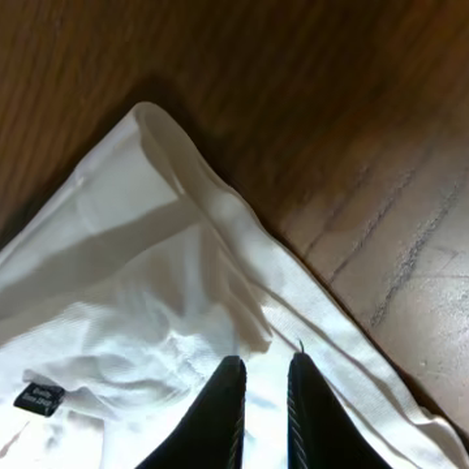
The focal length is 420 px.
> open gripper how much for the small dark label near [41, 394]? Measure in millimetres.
15 millimeters
